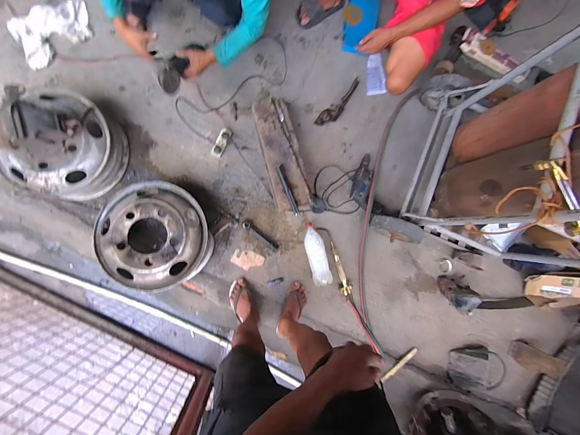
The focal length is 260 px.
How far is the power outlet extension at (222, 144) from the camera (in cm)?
127.1
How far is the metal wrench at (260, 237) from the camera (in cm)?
125.8
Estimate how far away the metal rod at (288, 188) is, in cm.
112.7
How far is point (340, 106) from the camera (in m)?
1.297
